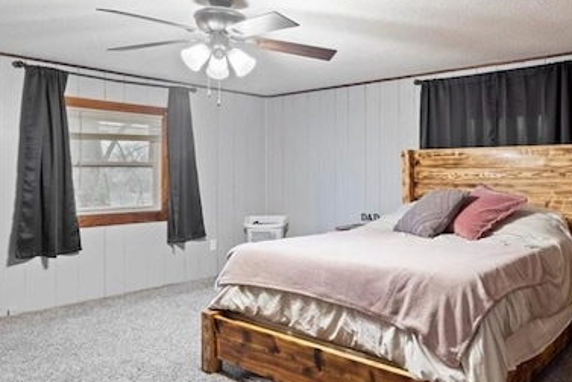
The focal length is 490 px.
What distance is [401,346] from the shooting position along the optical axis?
7.13ft

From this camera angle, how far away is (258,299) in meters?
2.87

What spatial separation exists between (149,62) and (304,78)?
4.86 ft

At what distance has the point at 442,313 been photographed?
203 cm

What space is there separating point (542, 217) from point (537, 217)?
0.04 metres

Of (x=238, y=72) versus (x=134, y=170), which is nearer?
(x=238, y=72)

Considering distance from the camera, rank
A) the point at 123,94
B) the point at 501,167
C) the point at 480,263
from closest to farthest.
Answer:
the point at 480,263
the point at 501,167
the point at 123,94

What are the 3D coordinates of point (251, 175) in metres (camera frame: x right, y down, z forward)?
(-0.41, -0.20, 6.20)

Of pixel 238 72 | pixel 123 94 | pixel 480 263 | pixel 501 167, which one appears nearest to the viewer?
pixel 480 263

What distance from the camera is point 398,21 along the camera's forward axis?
10.2 ft

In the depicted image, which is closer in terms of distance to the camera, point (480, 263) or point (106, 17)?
point (480, 263)

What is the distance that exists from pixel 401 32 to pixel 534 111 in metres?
1.52

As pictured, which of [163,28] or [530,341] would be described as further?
[163,28]

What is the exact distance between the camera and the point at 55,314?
4.49 m

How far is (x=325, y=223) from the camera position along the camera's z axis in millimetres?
5727

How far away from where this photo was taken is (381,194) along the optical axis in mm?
5117

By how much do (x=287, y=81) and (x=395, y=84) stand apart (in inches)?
45.2

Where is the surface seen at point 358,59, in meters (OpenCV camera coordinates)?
(0.65, -1.15, 4.21)

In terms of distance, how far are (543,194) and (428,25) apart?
1.73 metres

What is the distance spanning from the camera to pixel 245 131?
6.11m

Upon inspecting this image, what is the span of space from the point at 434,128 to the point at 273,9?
2265mm

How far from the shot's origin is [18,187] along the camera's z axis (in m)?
4.52

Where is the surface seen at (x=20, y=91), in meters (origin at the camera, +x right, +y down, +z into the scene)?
(-2.24, -0.86, 4.52)
